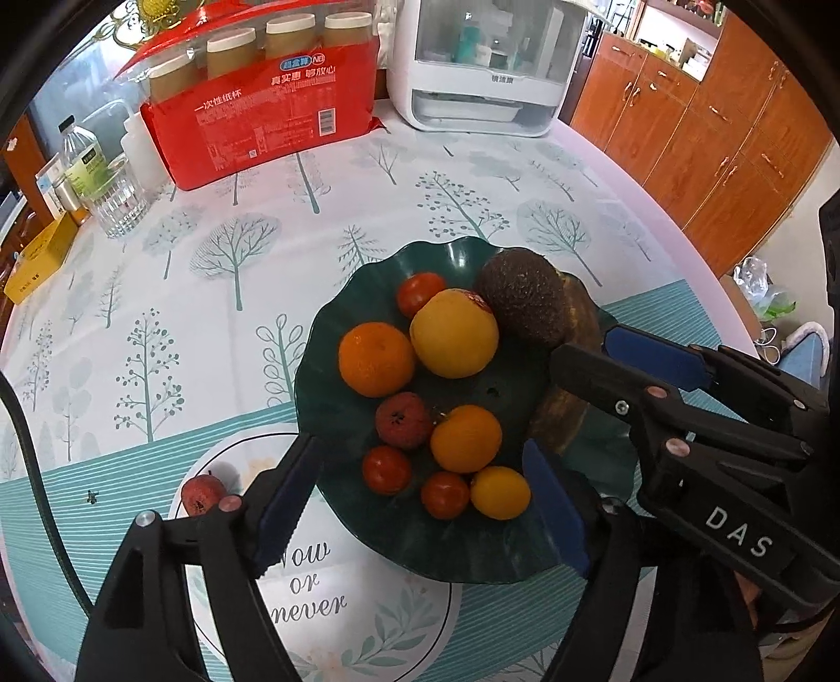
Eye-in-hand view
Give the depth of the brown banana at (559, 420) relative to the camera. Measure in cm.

It's roughly 17.7cm from the lens.

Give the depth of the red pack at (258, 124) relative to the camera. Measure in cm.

It's roughly 27.0cm from the lens.

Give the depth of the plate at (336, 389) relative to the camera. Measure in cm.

It's roughly 19.3cm from the lens.

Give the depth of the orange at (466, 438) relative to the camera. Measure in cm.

It's roughly 16.4cm from the lens.

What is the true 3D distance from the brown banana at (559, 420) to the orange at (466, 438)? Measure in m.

About 0.061m, straight-line.

